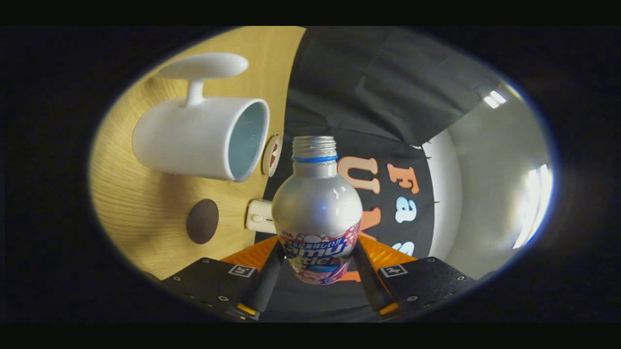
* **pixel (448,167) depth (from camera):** 57 in
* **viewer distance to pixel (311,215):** 3 in
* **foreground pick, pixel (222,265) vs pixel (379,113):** pixel (222,265)
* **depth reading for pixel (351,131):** 41 in
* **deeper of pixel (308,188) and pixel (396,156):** pixel (396,156)
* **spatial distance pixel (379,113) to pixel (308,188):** 40 in
